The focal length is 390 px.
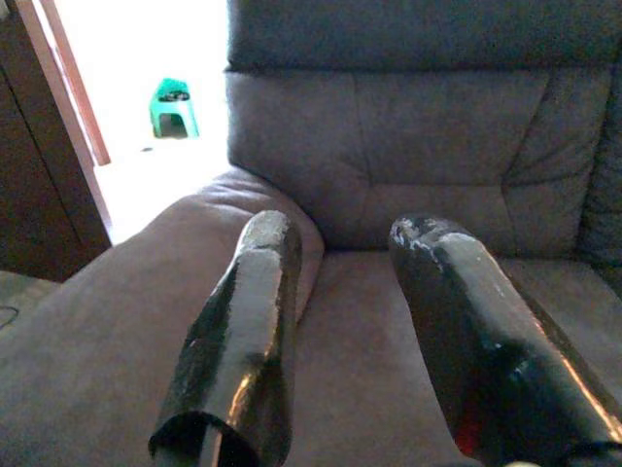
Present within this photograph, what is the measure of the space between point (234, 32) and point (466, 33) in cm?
39.3

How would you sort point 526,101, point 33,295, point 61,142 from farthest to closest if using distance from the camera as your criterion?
point 33,295 → point 61,142 → point 526,101

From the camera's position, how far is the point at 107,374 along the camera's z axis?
349 mm

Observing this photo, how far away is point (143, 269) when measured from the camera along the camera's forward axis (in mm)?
470

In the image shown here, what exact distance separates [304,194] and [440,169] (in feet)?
0.787

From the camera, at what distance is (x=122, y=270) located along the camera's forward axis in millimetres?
466

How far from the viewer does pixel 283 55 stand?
2.272 feet

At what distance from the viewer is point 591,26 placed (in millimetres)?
596

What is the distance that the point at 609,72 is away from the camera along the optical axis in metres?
0.625

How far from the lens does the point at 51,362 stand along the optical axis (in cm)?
35.4

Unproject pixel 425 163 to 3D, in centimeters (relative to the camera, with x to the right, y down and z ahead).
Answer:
(19.6, -10.5, 67.0)

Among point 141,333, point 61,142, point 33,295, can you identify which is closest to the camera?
point 141,333

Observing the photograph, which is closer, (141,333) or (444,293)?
(444,293)

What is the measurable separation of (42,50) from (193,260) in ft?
2.674

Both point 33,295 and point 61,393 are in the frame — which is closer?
point 61,393

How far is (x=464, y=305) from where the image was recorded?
0.062m

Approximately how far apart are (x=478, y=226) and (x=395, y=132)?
0.707 ft

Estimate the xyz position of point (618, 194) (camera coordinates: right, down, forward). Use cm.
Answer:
(51.1, -5.1, 64.6)

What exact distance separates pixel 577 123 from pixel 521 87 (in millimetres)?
109

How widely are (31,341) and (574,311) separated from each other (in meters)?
0.665

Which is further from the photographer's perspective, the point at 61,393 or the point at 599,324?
the point at 599,324

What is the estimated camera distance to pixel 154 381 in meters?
0.357

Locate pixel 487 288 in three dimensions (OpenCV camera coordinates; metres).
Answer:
(0.028, 0.010, 0.063)
